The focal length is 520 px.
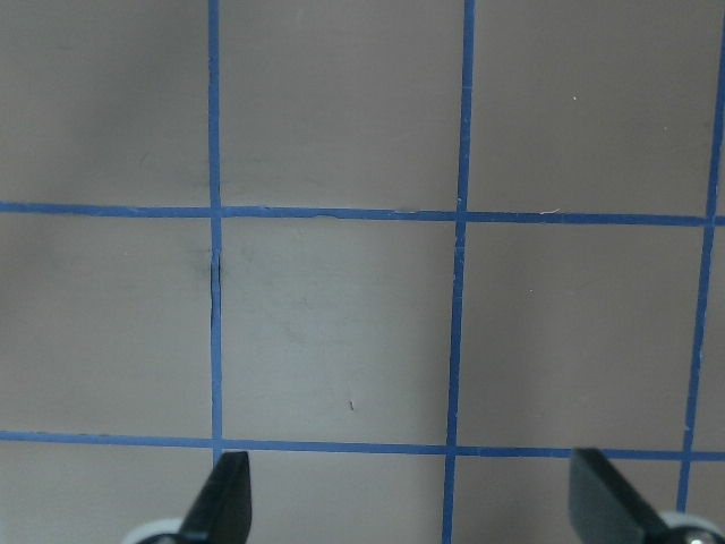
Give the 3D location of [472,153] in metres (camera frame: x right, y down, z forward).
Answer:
(0.101, -0.113, 0.505)

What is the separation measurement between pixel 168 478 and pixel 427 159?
1.389 ft

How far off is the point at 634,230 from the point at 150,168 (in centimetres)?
47.7

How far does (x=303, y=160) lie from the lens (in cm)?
50.9

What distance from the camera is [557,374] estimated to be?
1.730 ft

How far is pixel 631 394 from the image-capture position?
20.78 inches

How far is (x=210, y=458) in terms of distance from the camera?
54.5cm

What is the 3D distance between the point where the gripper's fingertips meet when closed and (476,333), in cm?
37.7

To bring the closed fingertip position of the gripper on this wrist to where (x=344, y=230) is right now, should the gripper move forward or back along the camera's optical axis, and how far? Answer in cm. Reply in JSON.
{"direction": "forward", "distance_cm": 35.5}

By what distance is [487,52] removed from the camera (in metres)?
0.494

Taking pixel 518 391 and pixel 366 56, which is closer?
pixel 366 56

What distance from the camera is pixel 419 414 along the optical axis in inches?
21.06

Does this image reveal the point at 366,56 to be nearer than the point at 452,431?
Yes

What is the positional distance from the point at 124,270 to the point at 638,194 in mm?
511

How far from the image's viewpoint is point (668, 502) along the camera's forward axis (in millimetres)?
539

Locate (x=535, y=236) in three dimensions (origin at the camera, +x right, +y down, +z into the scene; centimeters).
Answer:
(16.4, -3.4, 51.3)

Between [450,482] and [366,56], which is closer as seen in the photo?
[366,56]

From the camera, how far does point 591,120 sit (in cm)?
49.9

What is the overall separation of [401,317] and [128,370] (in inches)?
11.18

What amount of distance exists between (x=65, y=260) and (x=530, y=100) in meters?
0.484

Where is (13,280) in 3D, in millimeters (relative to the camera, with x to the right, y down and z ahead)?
(-358, 9, 528)

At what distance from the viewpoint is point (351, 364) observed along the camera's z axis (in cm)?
53.1

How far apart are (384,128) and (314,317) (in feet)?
0.650

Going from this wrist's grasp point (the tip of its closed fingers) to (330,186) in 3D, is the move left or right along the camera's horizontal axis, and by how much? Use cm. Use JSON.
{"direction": "left", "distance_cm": 4.8}

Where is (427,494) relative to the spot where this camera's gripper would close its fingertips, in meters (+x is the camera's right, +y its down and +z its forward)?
(0.051, 0.174, 0.384)
